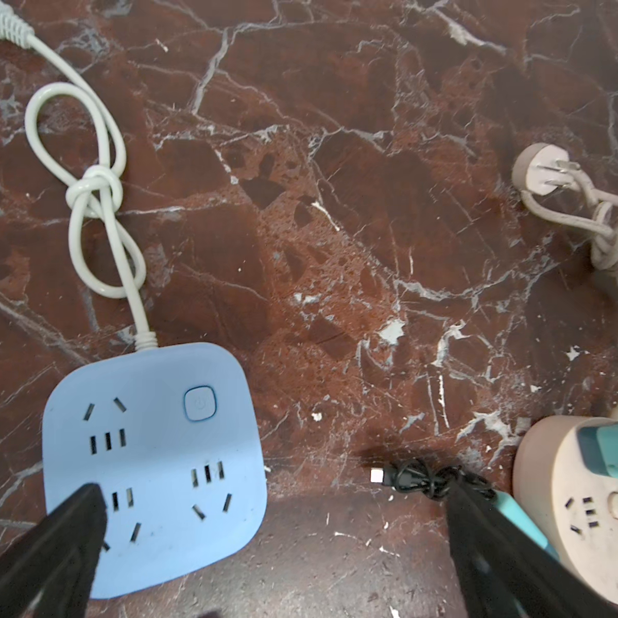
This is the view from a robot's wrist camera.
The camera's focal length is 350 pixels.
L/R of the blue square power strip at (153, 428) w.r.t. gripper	left
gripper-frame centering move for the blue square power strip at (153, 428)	left 6 cm; down 4 cm
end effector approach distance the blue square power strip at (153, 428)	6 cm
